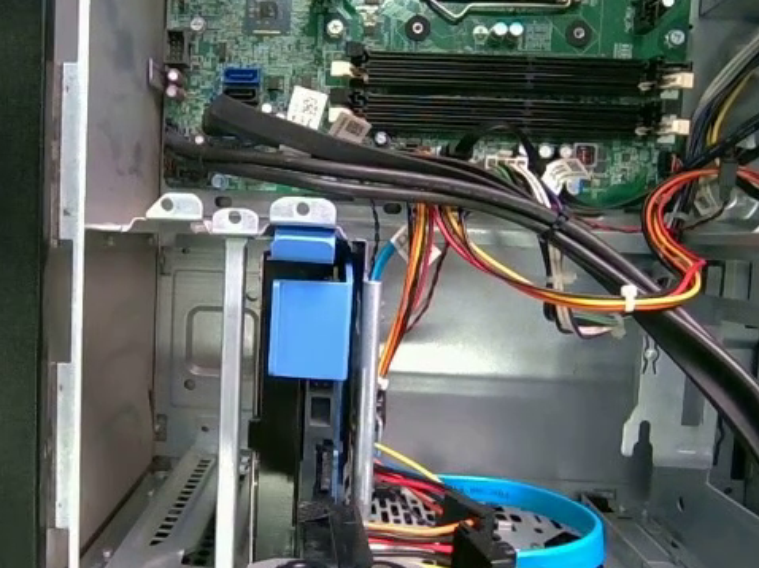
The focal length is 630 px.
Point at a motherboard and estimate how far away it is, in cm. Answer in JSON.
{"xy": [399, 19], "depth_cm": 29.8}
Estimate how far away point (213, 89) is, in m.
0.301
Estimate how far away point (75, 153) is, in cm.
15.9
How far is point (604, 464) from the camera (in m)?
0.322
